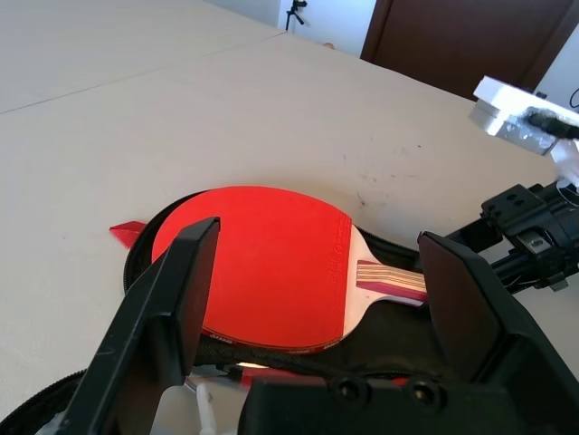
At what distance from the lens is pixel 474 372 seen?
0.09 m

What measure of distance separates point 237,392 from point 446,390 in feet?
0.57

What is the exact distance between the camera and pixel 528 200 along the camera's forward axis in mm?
234

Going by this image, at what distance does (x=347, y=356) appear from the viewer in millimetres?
229

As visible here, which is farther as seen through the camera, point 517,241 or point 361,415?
point 517,241

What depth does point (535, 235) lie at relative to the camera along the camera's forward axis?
224mm

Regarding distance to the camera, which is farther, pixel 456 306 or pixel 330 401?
pixel 456 306

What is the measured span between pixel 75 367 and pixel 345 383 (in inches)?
7.91

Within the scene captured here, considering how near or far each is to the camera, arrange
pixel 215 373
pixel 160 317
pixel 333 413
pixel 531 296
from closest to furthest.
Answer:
pixel 333 413 < pixel 160 317 < pixel 215 373 < pixel 531 296

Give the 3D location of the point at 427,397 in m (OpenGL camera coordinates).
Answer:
(0.024, -0.030, -0.060)

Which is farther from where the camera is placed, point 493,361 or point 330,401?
point 493,361

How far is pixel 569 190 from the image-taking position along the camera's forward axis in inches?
8.67

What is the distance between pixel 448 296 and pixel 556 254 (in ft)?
0.53

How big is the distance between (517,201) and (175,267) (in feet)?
0.79

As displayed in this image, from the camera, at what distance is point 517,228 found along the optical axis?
232 millimetres

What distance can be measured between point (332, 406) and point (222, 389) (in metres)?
0.17

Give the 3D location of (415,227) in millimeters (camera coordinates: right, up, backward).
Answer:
(122, -8, -345)

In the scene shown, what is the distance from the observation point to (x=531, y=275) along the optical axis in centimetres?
22.7

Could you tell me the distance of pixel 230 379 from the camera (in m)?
0.21

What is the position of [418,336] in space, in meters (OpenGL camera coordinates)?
(0.090, -0.081, -0.247)

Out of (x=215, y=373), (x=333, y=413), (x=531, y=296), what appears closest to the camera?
(x=333, y=413)

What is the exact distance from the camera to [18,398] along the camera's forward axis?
7.25 inches

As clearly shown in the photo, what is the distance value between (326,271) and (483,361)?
181 mm
